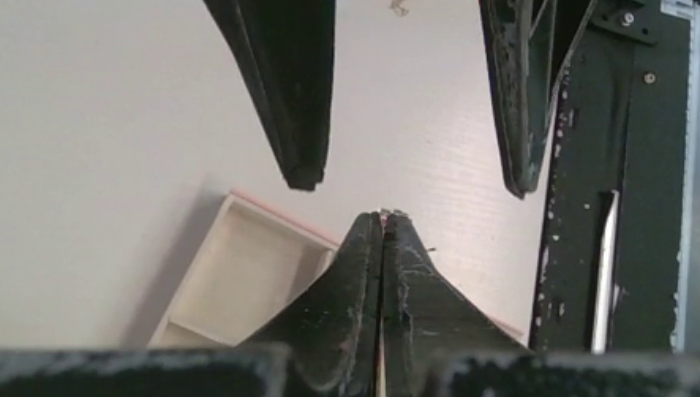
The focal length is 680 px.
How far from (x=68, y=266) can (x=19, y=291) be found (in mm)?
30

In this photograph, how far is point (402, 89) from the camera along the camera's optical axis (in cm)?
50.5

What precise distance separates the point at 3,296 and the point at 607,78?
46.7 centimetres

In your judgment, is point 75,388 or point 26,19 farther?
point 26,19

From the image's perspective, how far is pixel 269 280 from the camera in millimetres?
456

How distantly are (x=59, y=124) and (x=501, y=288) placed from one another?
324mm

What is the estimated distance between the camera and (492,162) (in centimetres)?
51.4

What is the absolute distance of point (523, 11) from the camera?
0.447 feet

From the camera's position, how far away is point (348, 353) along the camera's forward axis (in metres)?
0.076

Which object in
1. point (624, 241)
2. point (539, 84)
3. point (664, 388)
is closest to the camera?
point (664, 388)

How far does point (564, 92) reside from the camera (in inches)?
21.10

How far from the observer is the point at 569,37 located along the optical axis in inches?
6.56

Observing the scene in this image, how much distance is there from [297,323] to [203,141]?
391 millimetres

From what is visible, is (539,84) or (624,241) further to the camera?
(624,241)

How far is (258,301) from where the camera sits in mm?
453

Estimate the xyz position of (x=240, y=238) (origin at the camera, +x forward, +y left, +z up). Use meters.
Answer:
(0.456, 0.071, -0.025)

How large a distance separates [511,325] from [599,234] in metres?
0.111

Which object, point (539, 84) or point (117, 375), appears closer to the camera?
point (117, 375)

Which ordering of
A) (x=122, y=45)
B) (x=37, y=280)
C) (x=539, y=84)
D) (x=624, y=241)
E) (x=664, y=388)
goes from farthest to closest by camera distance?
(x=624, y=241) → (x=122, y=45) → (x=37, y=280) → (x=539, y=84) → (x=664, y=388)

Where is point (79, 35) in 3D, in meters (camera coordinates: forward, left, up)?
(0.457, 0.180, 0.109)

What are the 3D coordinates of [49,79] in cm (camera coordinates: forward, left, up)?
(44.8, 19.4, 7.8)

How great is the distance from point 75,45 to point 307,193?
18.3 centimetres

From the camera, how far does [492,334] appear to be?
0.272 feet
